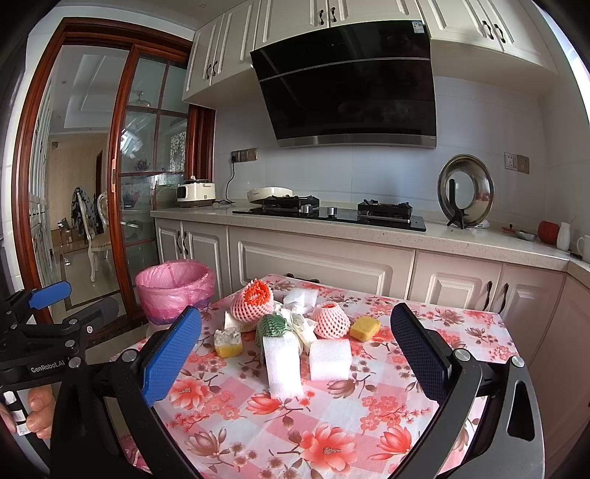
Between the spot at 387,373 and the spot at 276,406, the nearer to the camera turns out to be the spot at 276,406.
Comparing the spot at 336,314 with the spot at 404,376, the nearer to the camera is the spot at 404,376.
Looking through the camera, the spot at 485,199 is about 653 mm away.
